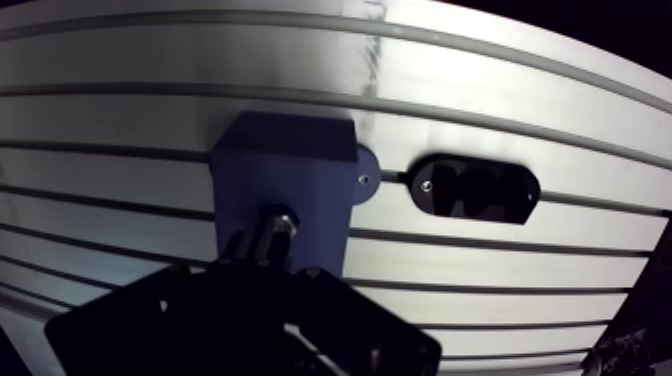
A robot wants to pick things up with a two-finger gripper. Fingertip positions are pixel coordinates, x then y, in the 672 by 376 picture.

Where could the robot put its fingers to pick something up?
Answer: [[480, 228], [491, 142]]

